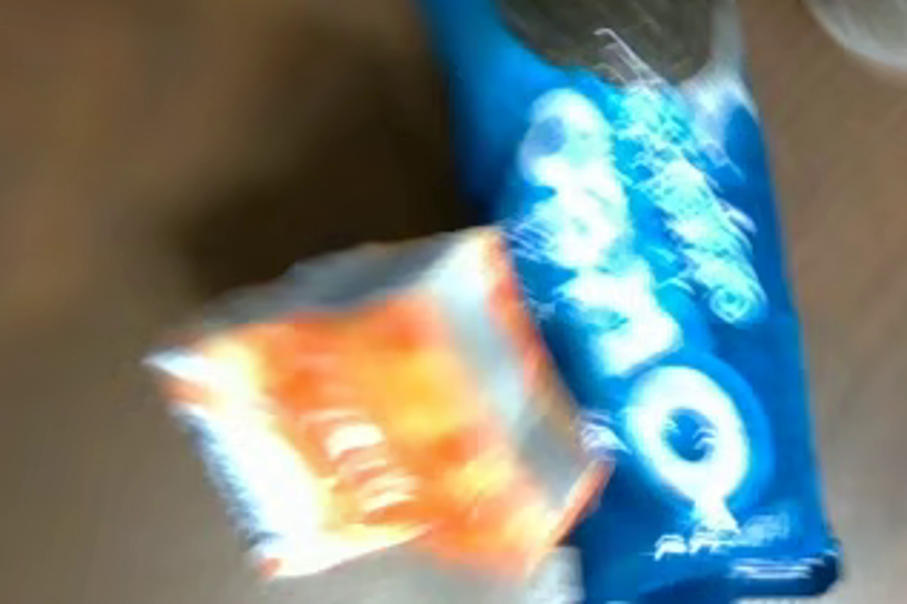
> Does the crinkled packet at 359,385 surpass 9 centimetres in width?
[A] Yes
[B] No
B
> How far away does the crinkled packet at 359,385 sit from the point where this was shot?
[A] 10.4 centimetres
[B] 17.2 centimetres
B
